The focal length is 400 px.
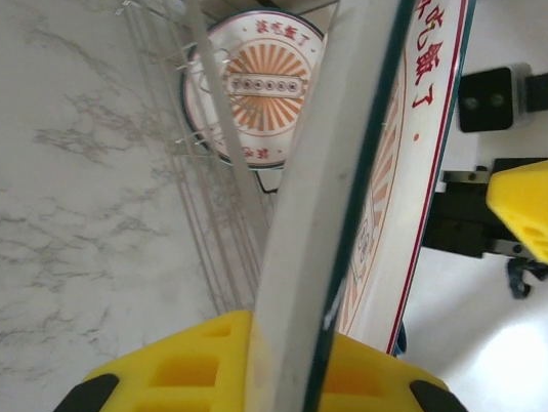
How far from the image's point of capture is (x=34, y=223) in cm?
26.6

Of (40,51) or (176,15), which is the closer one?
(40,51)

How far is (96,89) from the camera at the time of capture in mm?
357

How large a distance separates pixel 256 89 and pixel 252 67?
0.087ft

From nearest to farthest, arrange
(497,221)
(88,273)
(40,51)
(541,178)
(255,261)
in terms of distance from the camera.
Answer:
1. (541,178)
2. (497,221)
3. (88,273)
4. (40,51)
5. (255,261)

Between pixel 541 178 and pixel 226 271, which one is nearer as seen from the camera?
pixel 541 178

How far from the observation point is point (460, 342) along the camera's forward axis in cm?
76.1

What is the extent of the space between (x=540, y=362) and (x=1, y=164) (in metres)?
0.847

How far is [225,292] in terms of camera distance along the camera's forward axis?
1.424 feet

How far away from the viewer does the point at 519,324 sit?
718mm

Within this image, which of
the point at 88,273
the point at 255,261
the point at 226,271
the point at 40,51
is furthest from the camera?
the point at 255,261

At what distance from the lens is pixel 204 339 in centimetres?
7.6

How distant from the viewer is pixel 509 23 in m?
0.683

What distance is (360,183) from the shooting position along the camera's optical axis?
50mm

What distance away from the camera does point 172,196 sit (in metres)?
0.405

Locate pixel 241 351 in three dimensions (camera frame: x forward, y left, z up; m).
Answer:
(0.071, 0.006, -0.026)

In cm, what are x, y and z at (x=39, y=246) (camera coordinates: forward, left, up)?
(26.5, 15.9, -2.7)

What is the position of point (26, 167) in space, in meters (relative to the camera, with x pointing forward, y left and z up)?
(0.274, 0.173, 0.027)

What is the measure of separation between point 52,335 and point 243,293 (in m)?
0.236

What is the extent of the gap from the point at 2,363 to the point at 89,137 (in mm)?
184

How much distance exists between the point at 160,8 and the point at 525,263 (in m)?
0.434

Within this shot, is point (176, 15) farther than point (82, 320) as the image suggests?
Yes
